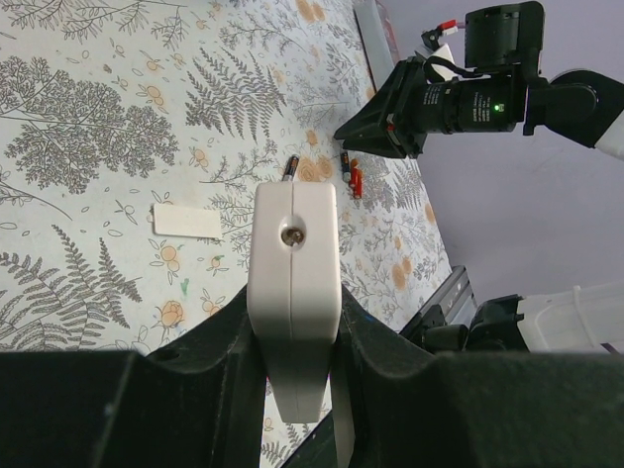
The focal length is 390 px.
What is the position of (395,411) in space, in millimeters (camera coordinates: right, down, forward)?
(11, 23, 49)

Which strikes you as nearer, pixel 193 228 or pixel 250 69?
pixel 193 228

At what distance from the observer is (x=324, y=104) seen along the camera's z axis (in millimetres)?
519

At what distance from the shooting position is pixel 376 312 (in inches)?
19.62

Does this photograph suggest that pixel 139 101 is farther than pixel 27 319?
Yes

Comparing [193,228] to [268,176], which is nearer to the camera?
[193,228]

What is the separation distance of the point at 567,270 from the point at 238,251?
2.097 feet

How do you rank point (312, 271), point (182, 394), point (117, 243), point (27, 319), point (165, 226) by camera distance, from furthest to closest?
1. point (165, 226)
2. point (117, 243)
3. point (27, 319)
4. point (312, 271)
5. point (182, 394)

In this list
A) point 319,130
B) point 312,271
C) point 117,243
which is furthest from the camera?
point 319,130

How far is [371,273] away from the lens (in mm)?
512

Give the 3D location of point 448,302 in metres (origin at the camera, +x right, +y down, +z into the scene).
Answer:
(0.245, 0.123, 0.702)

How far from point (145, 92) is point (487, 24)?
0.323 metres

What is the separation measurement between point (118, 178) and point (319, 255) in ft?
0.751

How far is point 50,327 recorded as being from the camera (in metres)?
0.212

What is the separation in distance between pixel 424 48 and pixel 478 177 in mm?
338

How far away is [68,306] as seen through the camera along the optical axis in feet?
0.730

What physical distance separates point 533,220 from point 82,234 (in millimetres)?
724

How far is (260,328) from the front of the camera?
8.9 cm

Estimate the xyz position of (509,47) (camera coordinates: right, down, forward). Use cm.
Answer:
(19.1, -18.0, 37.8)

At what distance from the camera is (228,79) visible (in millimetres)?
380

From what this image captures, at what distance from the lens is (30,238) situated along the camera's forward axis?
0.705ft

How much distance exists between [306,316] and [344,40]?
0.634 m

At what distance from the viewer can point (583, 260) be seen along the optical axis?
2.245 ft
